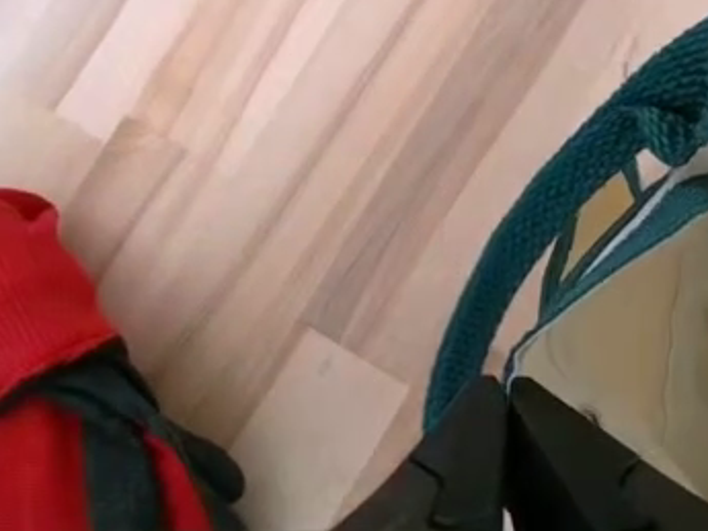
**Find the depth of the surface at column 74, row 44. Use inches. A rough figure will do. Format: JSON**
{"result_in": 10}

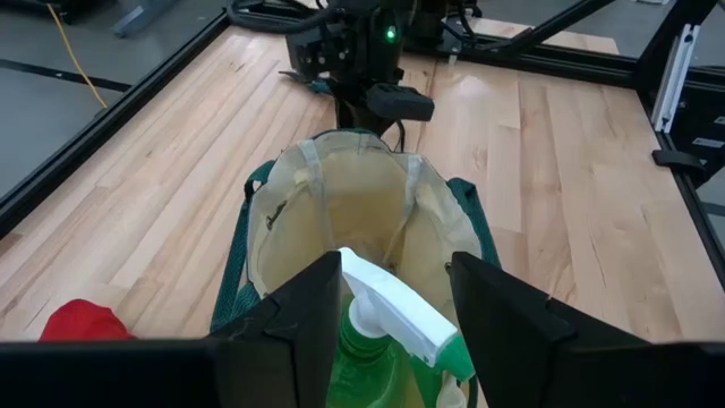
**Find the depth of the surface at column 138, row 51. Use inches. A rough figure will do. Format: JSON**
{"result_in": 88}

